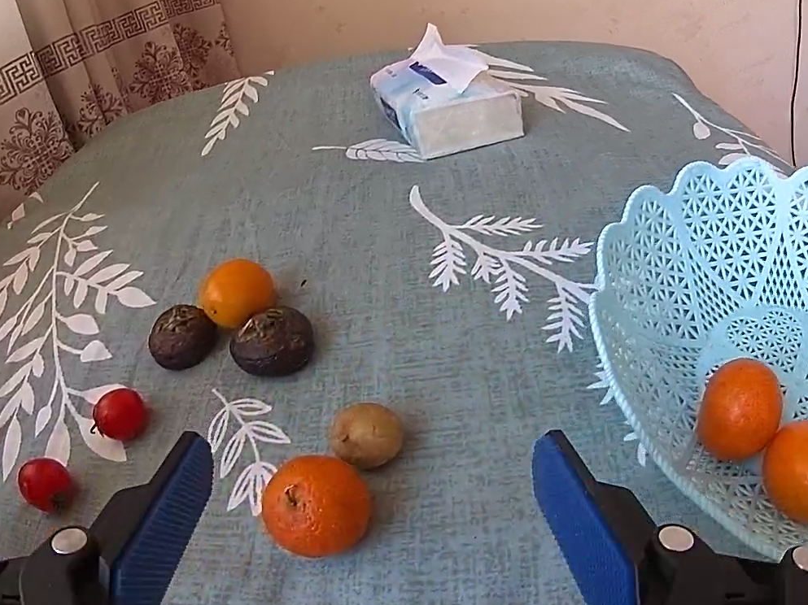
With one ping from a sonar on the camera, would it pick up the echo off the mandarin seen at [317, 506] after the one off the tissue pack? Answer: no
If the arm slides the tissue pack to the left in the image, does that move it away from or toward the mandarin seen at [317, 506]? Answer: toward
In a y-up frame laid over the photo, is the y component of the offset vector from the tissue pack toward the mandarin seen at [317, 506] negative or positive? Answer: negative
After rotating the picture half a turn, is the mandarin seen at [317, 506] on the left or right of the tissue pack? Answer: right
